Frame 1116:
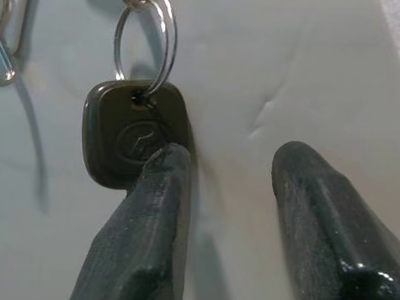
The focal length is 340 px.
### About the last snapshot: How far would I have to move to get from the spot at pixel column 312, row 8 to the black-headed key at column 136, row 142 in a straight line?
0.067 m.

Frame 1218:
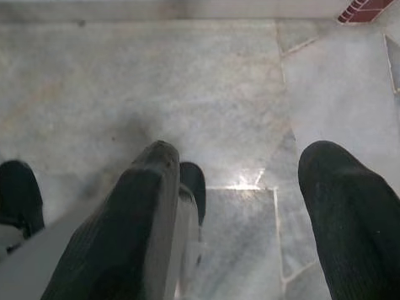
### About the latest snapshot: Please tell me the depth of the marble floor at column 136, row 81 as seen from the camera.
0.669 m.

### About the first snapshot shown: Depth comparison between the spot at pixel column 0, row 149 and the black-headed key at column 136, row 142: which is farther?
The spot at pixel column 0, row 149.

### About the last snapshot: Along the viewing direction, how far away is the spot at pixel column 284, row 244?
0.631 m.

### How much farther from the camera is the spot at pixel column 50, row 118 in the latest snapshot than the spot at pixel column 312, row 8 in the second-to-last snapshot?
0.563 m.

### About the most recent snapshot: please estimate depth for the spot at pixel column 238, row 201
0.641 m.

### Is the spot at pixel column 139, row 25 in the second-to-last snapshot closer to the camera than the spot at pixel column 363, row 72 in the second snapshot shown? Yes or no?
Yes.

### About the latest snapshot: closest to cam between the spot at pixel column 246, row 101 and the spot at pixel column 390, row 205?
The spot at pixel column 390, row 205.

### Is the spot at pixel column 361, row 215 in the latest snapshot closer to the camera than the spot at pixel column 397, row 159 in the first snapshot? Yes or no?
Yes.

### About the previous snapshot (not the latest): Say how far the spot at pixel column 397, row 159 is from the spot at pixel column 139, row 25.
0.097 m.

